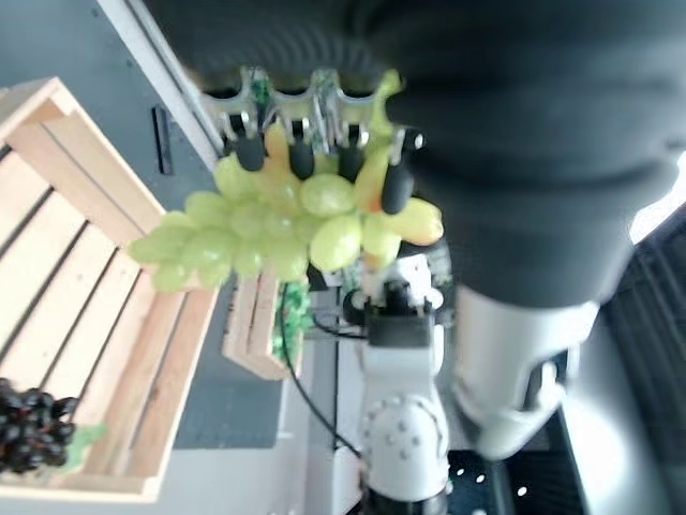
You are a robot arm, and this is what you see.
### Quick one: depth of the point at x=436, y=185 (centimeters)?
9 cm

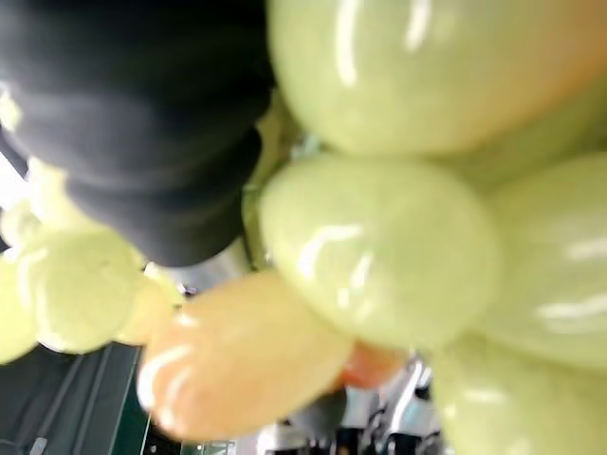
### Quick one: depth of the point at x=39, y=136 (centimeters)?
5 cm

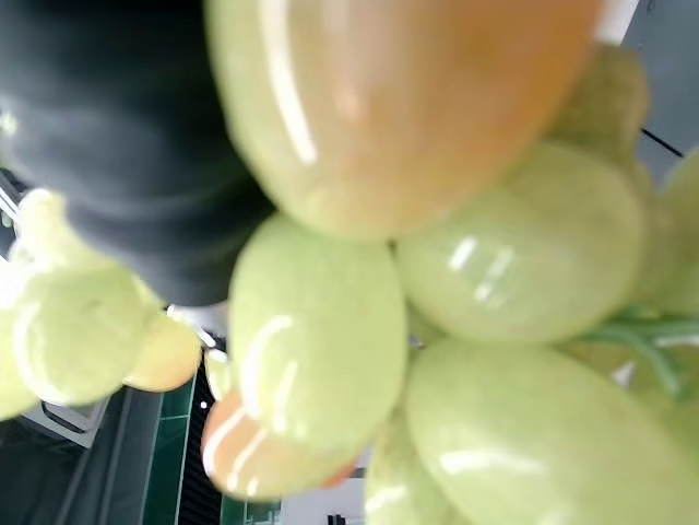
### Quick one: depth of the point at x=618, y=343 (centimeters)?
6 cm

